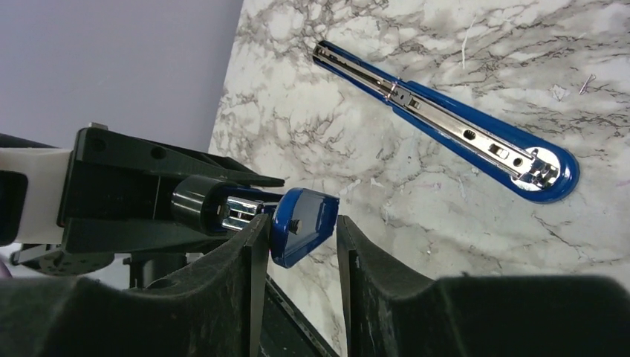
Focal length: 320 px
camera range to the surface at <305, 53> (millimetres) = 440
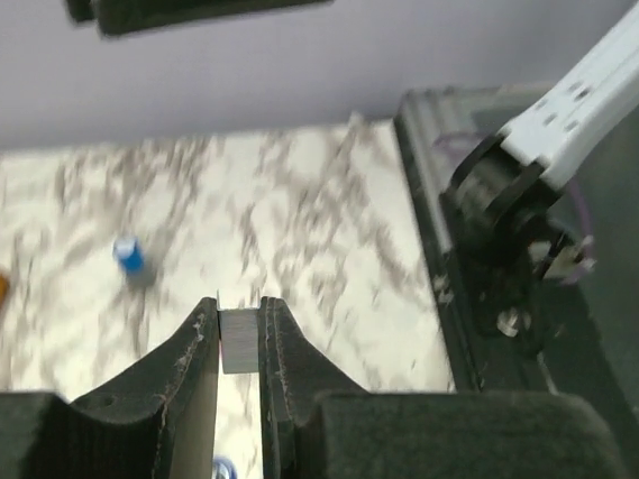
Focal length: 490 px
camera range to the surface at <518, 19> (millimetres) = 687
